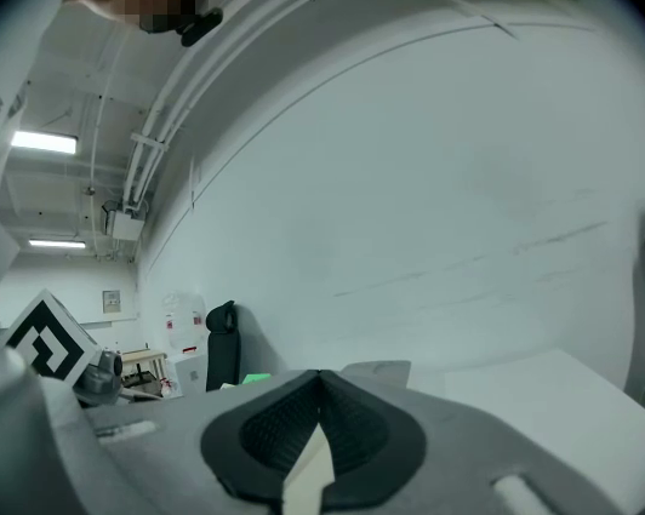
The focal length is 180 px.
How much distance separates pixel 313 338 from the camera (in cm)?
69.4

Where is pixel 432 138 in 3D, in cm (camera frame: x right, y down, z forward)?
(37.8, -42.3, 53.6)

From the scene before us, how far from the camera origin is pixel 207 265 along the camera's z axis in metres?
1.20

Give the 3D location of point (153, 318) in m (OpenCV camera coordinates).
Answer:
(-2.753, 0.910, 2.227)

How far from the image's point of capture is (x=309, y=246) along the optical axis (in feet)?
2.45

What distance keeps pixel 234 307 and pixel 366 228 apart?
85.1cm

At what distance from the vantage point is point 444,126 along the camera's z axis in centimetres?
51.5

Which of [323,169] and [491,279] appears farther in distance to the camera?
[323,169]

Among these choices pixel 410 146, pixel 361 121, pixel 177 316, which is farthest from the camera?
pixel 177 316

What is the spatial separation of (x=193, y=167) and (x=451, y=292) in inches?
88.53

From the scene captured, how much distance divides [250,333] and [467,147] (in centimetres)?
124.1

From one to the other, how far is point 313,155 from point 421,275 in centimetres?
67.8

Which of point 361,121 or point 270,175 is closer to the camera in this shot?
point 361,121

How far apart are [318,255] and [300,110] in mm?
828

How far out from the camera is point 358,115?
69.6cm

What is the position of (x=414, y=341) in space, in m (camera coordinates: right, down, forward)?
(0.290, 0.258, 0.503)

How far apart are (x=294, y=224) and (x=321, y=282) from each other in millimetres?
291

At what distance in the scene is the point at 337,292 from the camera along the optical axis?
66.3 centimetres

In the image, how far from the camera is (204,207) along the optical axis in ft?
4.33

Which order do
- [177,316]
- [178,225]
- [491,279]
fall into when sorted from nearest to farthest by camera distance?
[491,279]
[177,316]
[178,225]

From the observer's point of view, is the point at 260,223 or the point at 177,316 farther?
the point at 177,316

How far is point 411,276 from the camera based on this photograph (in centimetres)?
53.8

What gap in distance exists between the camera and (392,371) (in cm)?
39.0
